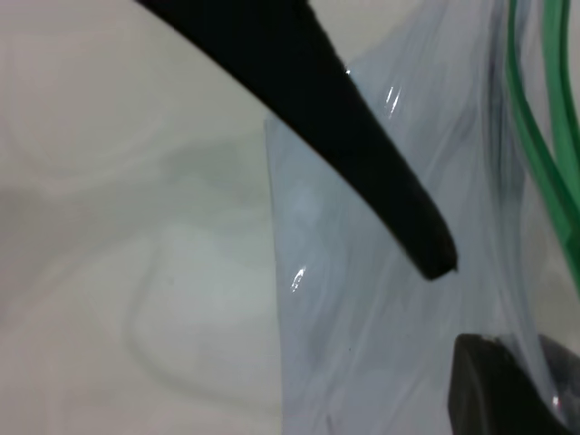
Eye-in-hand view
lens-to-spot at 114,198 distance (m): 0.397
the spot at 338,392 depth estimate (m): 0.292
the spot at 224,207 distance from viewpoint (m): 0.366
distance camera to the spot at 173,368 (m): 0.324
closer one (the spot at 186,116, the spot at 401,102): spot at 401,102
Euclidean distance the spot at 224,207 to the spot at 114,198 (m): 0.088
